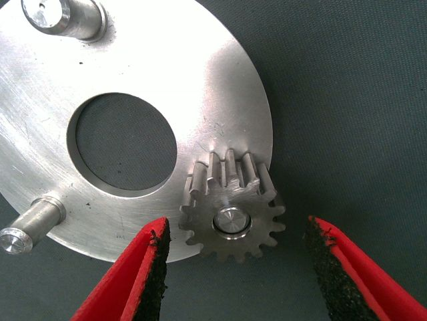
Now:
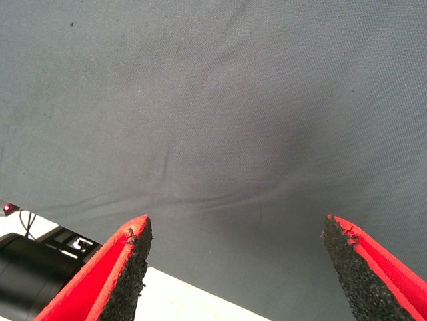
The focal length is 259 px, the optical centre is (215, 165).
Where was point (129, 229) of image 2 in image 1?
on the gripper
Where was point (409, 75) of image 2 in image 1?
out of view
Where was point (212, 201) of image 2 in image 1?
out of view
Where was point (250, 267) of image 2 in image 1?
out of view
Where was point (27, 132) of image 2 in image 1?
out of view
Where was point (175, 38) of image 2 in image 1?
out of view
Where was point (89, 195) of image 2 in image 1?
out of view
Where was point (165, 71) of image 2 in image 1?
out of view
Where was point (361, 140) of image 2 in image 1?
out of view
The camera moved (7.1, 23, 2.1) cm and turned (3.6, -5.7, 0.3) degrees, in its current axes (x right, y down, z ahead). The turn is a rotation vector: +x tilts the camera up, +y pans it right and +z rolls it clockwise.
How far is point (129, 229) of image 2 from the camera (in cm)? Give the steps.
In image 1: it moves with the camera, so can't triangulate
Estimated depth ≈ 8.3 cm
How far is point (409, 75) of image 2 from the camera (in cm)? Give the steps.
In image 1: out of view, so can't triangulate
Estimated depth ≈ 14.9 cm
